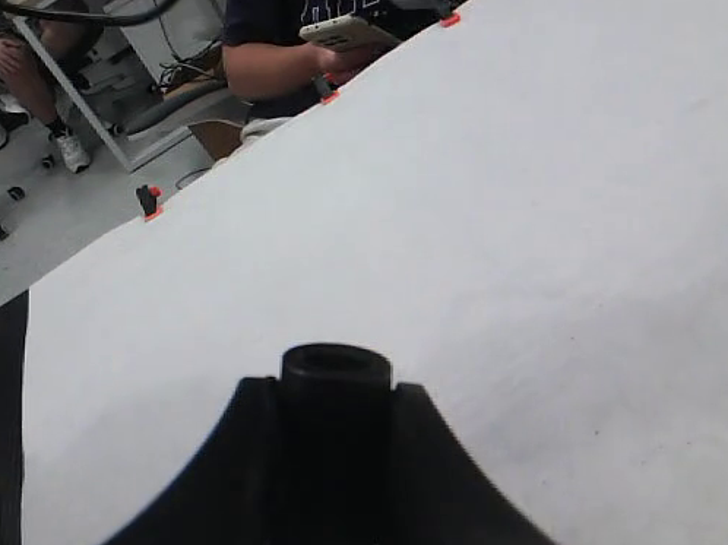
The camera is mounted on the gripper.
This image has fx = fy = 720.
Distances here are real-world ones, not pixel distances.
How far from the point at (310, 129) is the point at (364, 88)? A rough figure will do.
7 centimetres.
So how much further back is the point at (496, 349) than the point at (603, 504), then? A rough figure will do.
8 centimetres.
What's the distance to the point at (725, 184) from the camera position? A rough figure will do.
37 centimetres.
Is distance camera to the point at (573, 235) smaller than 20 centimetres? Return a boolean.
False
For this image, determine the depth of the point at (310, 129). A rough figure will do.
64 centimetres.
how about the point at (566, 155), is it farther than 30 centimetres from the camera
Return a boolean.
True
